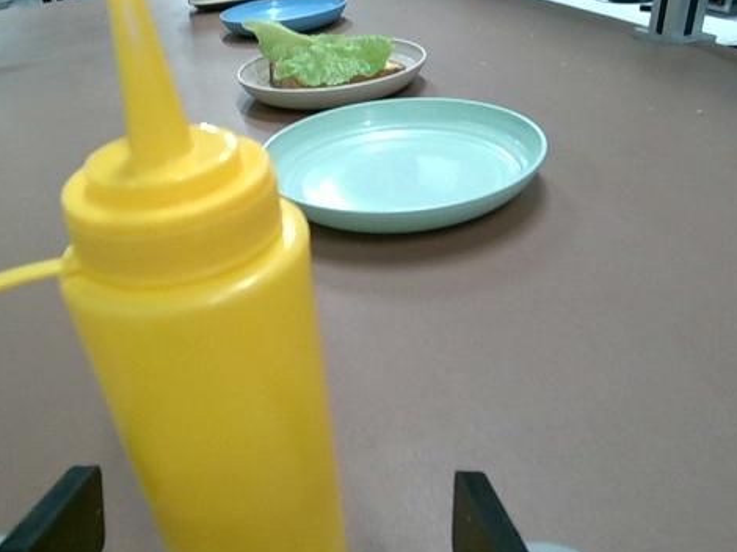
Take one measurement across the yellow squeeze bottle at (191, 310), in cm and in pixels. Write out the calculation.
Actual size: about 4.1 cm
Edge pixels: (76, 325), (312, 296)
Apparent size = sqrt((312 - 76)^2 + (325 - 296)^2) = 238 px
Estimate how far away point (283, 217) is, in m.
0.107
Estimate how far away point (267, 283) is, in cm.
9.8
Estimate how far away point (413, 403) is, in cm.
25.2
